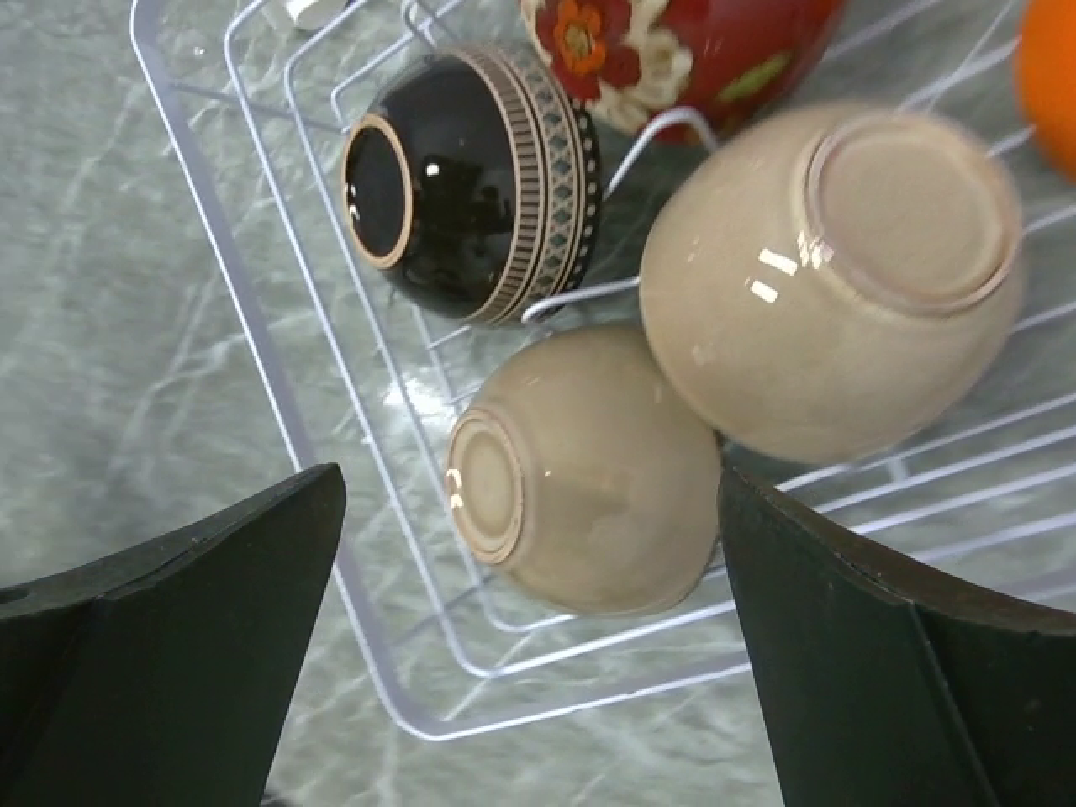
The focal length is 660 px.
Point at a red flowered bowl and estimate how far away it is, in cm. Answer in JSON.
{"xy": [636, 59], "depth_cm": 20.0}
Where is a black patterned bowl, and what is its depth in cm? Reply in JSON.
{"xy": [473, 163], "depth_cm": 21.5}
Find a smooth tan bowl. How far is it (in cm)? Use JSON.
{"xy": [584, 471], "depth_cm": 21.0}
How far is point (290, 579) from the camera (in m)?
0.12
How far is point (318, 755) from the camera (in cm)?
41.3
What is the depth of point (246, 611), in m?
0.10
